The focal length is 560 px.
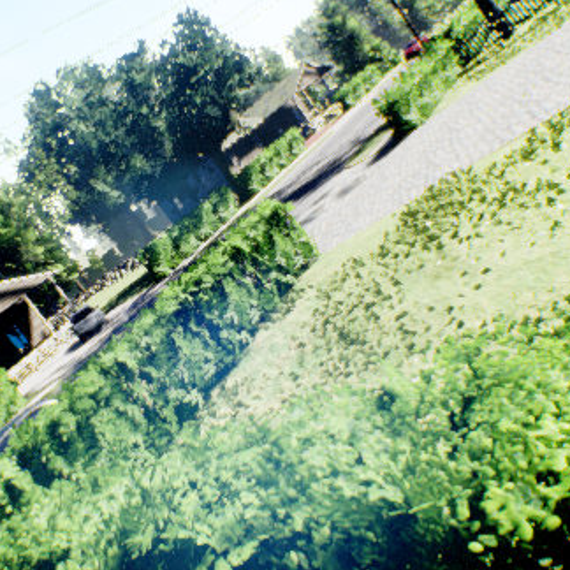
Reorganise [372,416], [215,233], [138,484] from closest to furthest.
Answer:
[372,416] → [138,484] → [215,233]

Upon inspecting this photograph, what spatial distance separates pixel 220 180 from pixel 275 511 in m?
54.2

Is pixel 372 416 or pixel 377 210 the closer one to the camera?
pixel 372 416

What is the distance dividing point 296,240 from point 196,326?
4.38 m

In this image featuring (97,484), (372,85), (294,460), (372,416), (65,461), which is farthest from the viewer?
(372,85)

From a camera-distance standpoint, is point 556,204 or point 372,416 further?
point 556,204

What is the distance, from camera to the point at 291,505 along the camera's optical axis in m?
3.19

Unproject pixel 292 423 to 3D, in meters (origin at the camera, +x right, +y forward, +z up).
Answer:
(0.02, 3.96, -0.94)

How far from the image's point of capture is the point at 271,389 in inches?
381

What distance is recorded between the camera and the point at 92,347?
27713 mm

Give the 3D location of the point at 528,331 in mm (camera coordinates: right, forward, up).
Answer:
(1174, 3092, -228)

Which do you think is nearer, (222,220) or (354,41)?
(222,220)

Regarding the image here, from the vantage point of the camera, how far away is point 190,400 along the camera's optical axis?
10.5m

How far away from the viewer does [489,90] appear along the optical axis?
18285 mm

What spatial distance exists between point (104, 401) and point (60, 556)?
4128mm

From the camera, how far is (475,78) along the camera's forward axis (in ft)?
79.4

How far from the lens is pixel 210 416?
33.7 feet

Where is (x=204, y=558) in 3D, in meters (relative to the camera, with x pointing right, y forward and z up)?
(-0.48, 3.24, -1.56)

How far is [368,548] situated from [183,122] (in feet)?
136

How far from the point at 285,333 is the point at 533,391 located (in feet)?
29.3

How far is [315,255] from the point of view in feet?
49.2

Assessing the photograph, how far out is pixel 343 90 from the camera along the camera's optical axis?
56.6 metres

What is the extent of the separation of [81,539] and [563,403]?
13.6ft
